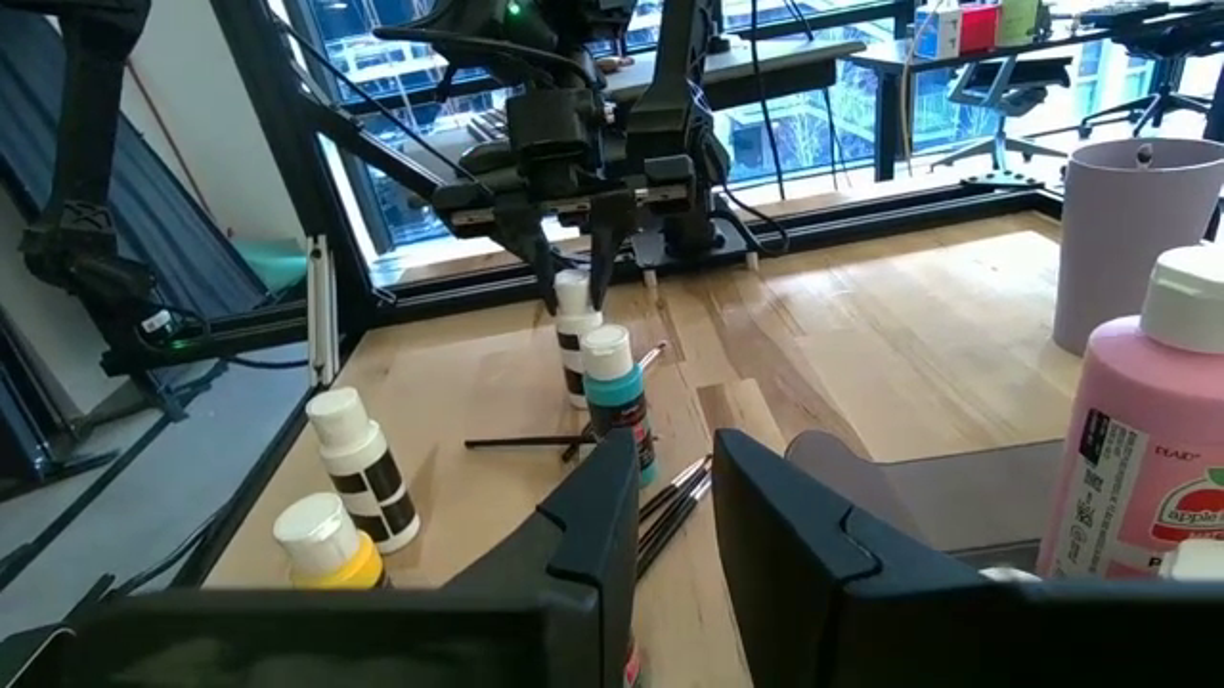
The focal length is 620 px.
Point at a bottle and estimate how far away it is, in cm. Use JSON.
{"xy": [614, 385], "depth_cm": 34.4}
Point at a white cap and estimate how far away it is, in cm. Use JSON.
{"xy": [1182, 306], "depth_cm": 16.7}
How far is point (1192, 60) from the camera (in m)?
3.23
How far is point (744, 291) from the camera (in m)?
0.60
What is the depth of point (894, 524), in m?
0.30
